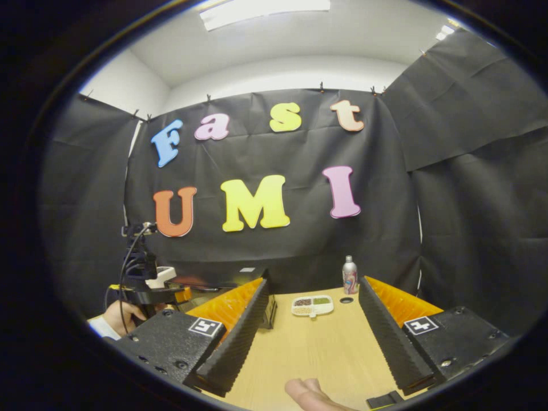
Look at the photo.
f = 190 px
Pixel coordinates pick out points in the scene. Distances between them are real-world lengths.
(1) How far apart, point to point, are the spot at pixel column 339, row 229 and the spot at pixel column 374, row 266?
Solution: ~0.298 m
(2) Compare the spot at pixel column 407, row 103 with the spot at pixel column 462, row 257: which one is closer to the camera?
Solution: The spot at pixel column 462, row 257
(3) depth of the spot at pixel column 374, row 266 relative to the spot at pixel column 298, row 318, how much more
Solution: ~0.261 m
